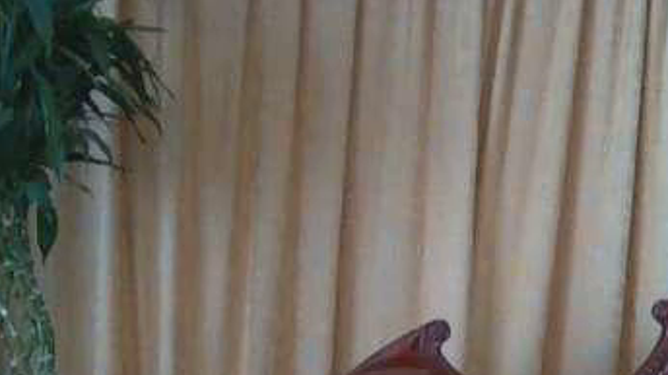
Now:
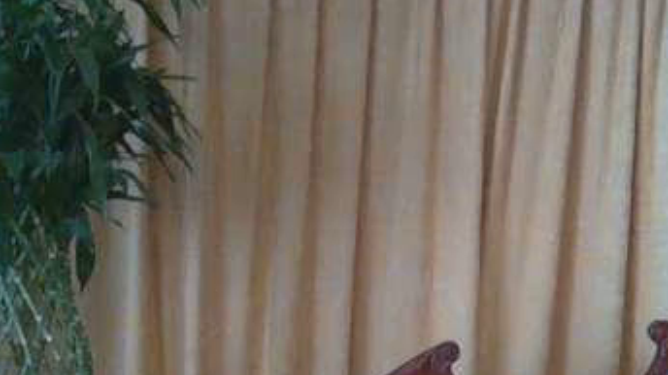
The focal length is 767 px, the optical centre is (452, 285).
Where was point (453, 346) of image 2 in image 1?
[443, 325]
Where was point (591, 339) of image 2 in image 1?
[590, 317]
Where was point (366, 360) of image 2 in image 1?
[351, 338]
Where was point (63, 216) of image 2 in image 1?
[19, 180]
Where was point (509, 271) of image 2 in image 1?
[505, 244]
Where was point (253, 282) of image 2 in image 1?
[232, 253]
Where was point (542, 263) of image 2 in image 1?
[540, 236]
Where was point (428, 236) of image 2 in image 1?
[418, 206]
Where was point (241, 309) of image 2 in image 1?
[220, 282]
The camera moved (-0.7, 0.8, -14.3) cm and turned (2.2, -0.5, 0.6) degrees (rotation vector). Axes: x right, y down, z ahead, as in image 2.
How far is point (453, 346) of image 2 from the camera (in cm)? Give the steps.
Match in image 1: (443, 325)
Lens distortion: small
Corrected for the turn = (443, 325) rotated by (-2.2, 0.5, -0.6) degrees = (450, 355)
Parallax in y = 355 - 346 = 9 px, too small to triangulate
Depth ≈ 199.6 cm
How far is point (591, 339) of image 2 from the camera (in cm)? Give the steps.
Match in image 1: (590, 317)
Lens distortion: small
Corrected for the turn = (590, 317) rotated by (-2.2, 0.5, -0.6) degrees = (598, 345)
Parallax in x = 598 - 591 = 7 px, too small to triangulate
Depth ≈ 250.4 cm
